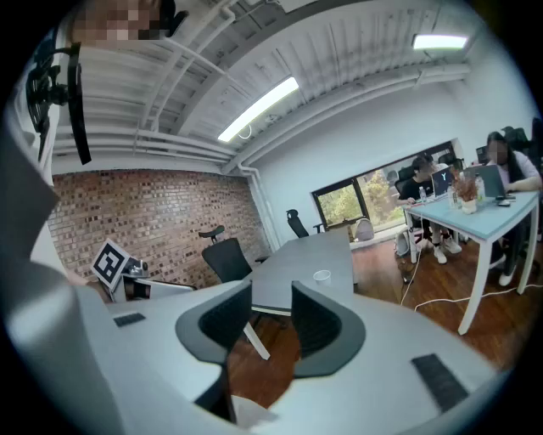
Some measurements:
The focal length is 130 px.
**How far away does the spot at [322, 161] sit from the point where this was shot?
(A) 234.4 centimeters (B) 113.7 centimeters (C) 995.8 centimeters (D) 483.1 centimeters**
A

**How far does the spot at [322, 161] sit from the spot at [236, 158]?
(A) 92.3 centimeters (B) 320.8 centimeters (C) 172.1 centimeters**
C

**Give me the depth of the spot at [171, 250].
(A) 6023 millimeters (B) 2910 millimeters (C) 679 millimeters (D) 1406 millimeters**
D

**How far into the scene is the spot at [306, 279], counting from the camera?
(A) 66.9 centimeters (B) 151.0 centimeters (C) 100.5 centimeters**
A

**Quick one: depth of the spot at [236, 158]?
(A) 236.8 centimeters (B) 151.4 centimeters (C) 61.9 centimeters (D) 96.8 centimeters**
A

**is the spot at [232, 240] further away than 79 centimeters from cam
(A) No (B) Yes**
B

